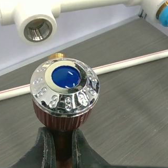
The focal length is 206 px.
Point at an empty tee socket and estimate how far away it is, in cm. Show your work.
Pixel: (37, 28)
Edges: (25, 38), (50, 23)
Size in the image = √((50 - 25)² + (38 - 23)²) = 29 px
True size ≈ 2.8 cm
Distance from the camera = focal length · true size / size in the image = 206 · 2.8 / 29 = 19.9 cm
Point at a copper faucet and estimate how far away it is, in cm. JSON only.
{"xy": [66, 92], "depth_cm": 10.4}
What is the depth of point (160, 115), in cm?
60.4
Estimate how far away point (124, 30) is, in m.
0.827
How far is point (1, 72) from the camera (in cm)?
66.9
